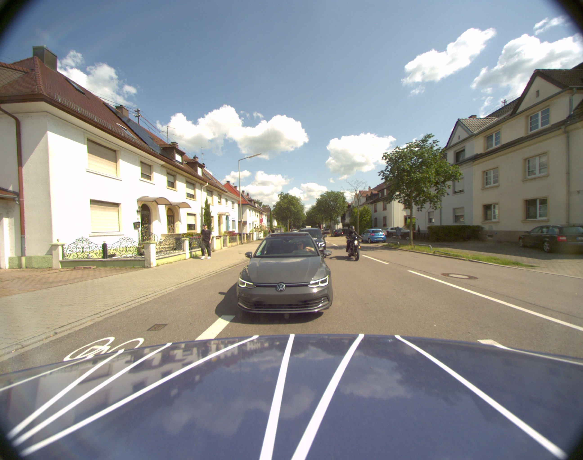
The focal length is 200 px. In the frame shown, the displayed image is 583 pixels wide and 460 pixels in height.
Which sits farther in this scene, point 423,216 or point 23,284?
point 423,216

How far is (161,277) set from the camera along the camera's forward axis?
710 cm

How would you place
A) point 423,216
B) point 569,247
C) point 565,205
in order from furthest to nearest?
point 423,216, point 565,205, point 569,247

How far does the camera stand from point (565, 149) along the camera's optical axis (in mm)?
12502

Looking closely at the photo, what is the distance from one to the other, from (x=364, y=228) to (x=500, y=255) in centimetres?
2677

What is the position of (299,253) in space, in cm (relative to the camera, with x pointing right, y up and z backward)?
(17, -55, -534)

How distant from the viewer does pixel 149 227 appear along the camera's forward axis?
44.2 feet

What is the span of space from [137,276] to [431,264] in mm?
11939

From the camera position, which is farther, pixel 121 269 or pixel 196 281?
pixel 121 269

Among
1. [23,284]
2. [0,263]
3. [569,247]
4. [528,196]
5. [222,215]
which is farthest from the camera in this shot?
[222,215]

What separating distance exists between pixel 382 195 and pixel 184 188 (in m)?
36.5

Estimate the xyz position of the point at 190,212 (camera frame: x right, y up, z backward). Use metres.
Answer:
(-9.11, 1.75, -18.20)

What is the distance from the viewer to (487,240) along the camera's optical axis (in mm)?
17792

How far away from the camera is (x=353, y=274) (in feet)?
23.6

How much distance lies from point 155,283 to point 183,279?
0.78 metres

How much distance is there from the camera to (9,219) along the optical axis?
7.90 meters

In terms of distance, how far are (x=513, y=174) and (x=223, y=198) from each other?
28.0 m

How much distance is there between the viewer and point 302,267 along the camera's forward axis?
4.00m

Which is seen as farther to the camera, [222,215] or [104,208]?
[222,215]

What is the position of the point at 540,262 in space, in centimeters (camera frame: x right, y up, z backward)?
(1077, -129, -890)

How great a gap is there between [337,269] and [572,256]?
38.2 feet

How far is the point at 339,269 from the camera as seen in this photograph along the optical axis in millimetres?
8166

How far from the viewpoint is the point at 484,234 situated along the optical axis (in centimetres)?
1809
